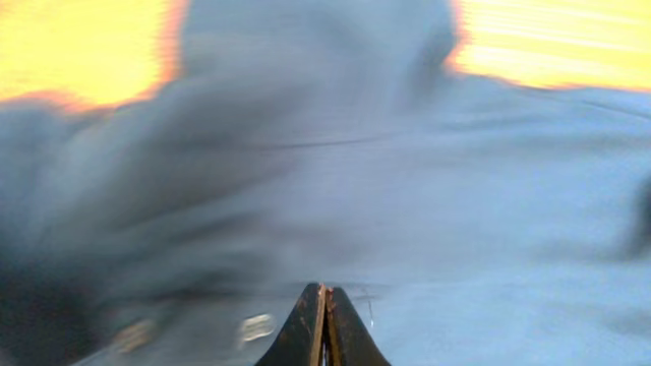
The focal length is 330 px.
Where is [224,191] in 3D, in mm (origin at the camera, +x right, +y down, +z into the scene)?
(-60, 4, 192)

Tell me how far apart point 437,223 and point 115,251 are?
0.627 ft

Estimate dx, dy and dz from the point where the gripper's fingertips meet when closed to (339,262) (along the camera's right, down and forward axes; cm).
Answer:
(0.8, 1.4, 10.6)

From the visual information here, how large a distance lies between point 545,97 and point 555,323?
0.16m

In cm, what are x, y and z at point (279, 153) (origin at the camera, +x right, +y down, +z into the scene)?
(-2.9, -1.9, 19.9)

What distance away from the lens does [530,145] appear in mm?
232

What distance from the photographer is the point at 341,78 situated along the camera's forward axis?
0.21m

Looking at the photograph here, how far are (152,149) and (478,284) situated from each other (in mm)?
219

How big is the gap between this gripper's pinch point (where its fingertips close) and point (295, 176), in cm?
11.3

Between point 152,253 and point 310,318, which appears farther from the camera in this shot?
point 152,253

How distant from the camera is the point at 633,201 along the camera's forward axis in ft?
0.80

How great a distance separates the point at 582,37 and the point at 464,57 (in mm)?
102

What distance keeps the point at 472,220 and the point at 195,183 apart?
176mm

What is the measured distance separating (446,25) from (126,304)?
0.26 meters

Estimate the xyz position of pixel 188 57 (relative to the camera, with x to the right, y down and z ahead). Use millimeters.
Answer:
(-81, -74, 193)

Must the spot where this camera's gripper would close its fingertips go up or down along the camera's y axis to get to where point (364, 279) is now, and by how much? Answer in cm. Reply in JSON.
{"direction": "down", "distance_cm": 2.5}

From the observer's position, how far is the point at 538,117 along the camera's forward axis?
0.23 m

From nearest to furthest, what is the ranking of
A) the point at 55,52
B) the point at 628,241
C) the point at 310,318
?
1. the point at 310,318
2. the point at 55,52
3. the point at 628,241

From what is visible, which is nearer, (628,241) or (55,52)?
(55,52)

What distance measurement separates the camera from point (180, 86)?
0.19 m

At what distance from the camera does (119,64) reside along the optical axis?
0.19m

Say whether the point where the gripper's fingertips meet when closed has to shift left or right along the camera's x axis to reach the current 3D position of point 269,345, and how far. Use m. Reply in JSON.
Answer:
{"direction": "left", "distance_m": 0.033}

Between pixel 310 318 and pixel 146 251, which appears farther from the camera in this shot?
pixel 146 251

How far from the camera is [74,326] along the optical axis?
17.3cm

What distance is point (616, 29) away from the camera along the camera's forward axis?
0.829 feet

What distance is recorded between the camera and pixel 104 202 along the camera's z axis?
180mm

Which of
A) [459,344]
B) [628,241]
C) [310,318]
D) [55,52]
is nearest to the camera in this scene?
[310,318]
